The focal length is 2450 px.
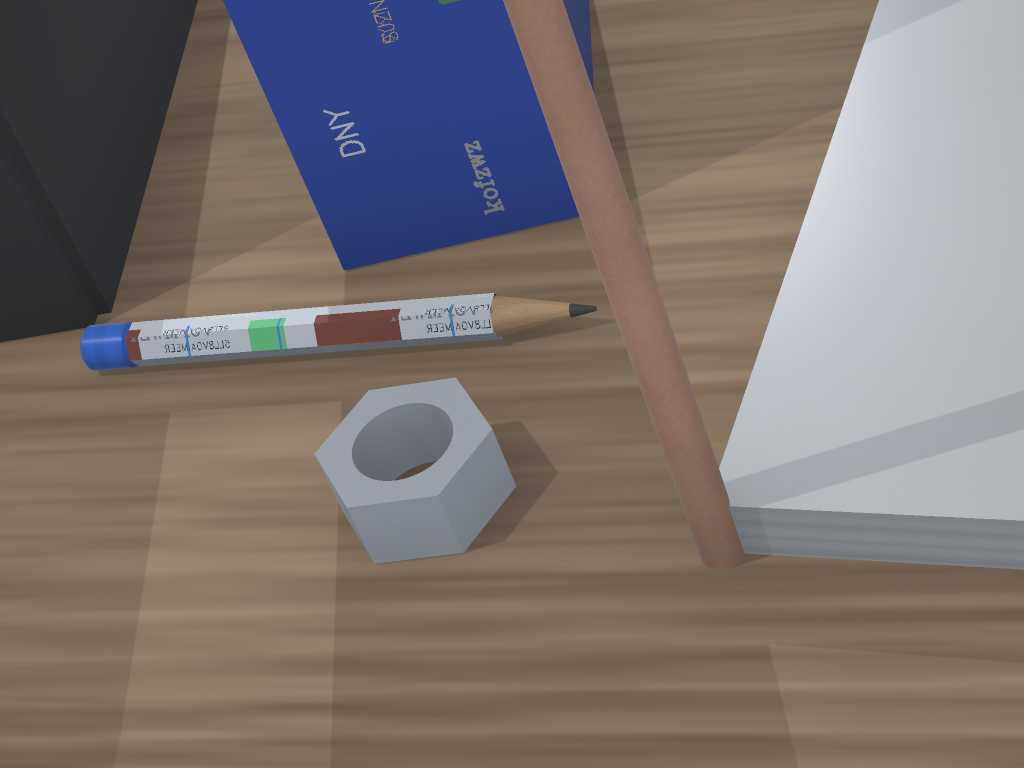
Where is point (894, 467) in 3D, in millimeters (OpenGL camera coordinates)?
(69, -15, -443)

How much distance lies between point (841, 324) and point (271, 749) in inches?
5.34

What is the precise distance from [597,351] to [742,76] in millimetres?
89

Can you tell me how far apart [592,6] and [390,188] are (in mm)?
92

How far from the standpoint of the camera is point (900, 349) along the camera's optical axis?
464mm

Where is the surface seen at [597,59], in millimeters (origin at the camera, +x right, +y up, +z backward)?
(20, 77, -581)

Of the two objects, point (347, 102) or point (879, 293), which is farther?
point (347, 102)

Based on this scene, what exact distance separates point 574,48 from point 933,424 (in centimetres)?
11.4

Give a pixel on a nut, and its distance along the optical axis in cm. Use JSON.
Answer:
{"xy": [406, 443], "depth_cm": 49.5}

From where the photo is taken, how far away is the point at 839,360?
0.466 m

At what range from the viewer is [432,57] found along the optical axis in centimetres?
51.0

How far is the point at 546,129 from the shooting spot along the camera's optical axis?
0.524m

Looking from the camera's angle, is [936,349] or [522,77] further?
[522,77]

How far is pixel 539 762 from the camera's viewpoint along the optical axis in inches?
17.14

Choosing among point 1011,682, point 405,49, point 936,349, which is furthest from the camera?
point 405,49

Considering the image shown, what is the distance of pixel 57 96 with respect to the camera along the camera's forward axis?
0.554 metres

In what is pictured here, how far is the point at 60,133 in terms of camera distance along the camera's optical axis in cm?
55.2

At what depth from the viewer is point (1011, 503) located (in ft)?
1.407
